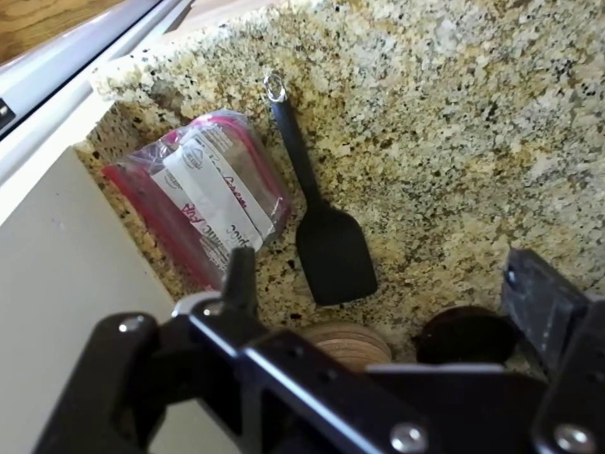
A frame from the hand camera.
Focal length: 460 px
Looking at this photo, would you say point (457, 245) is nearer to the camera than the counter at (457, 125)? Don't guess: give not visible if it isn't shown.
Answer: No.
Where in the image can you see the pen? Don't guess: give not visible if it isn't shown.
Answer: not visible
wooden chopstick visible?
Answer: No.
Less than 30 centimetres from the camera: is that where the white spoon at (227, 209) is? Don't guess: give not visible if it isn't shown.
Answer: not visible
